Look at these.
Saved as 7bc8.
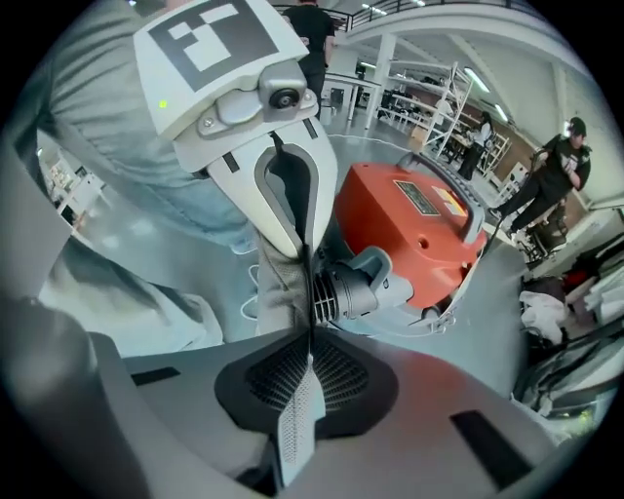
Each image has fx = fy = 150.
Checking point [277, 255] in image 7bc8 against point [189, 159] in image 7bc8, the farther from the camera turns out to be point [277, 255] in image 7bc8.
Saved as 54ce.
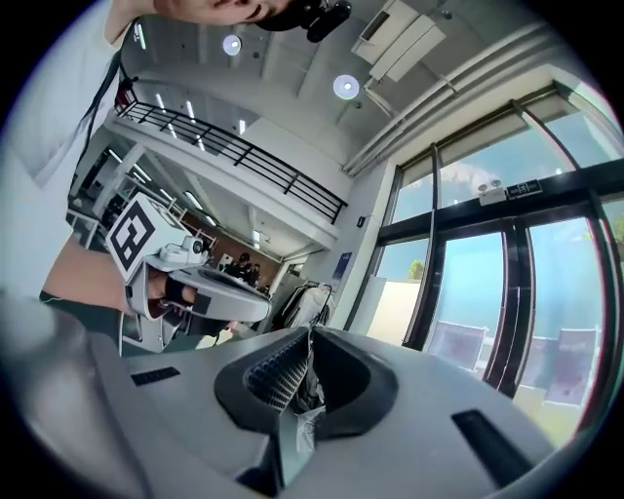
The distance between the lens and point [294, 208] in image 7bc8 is 5.4 inches.
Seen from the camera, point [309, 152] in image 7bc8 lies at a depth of 3.7 inches.
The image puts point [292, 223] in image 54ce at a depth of 117.6 inches.
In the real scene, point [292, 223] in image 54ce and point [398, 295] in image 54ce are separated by 90.7 inches, point to point.
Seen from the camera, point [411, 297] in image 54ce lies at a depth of 55.0 inches.
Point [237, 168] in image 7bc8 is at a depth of 3.2 inches.
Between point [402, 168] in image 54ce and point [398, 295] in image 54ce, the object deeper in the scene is point [402, 168] in image 54ce.
